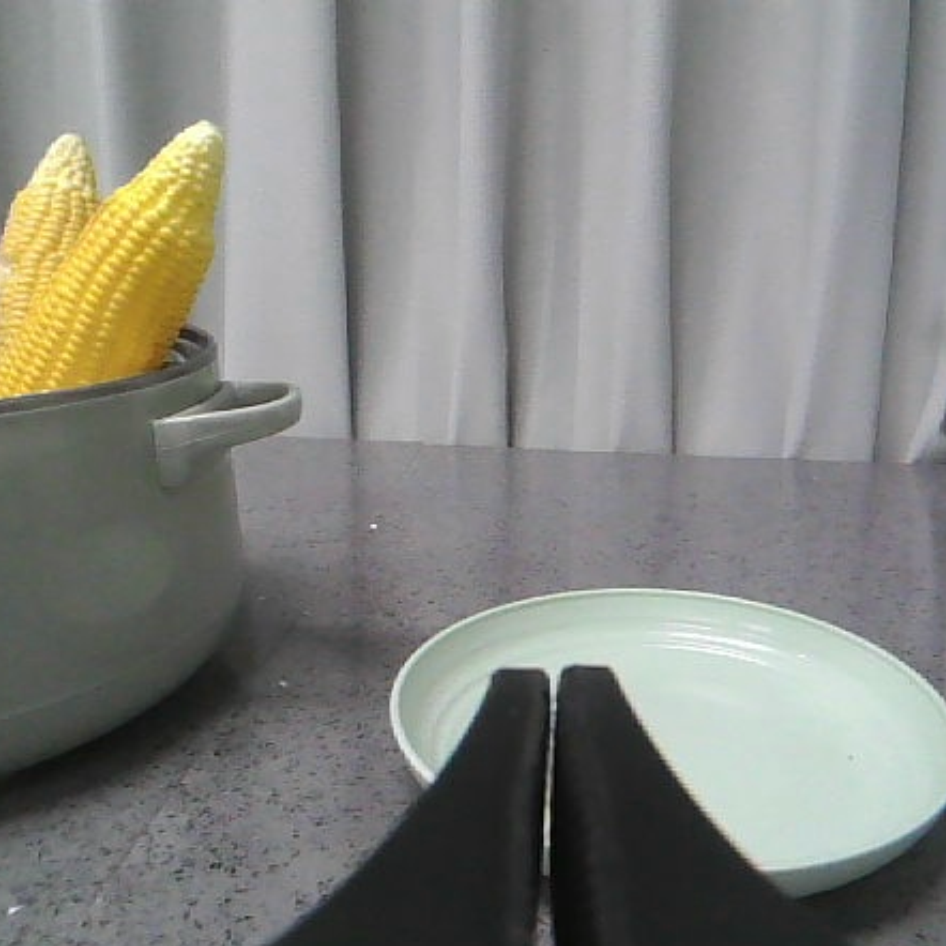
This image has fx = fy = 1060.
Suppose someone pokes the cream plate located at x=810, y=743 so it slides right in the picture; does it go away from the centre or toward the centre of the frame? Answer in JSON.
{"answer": "away from the centre"}
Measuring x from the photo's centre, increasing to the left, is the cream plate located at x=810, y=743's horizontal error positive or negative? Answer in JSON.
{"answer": "negative"}
